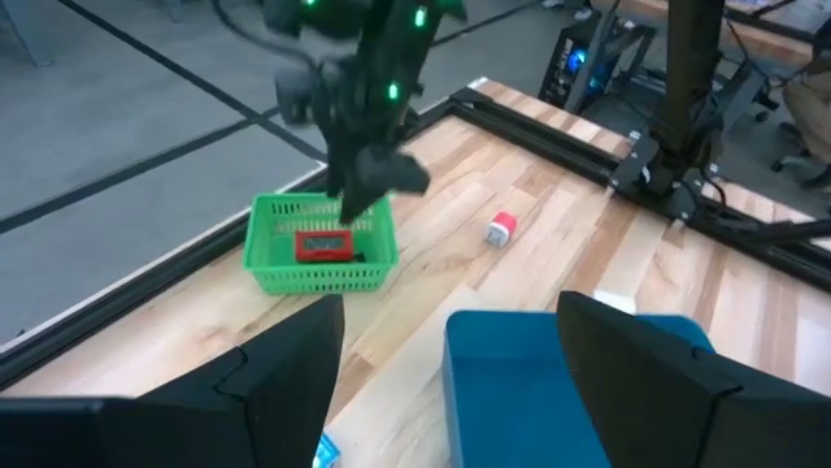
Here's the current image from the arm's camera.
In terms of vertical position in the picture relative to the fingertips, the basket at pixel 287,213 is further up.
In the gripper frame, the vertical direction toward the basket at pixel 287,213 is down.
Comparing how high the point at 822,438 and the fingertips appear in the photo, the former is lower.
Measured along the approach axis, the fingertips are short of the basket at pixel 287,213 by 14.9 in.
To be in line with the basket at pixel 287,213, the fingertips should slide 6.5 in to the left.
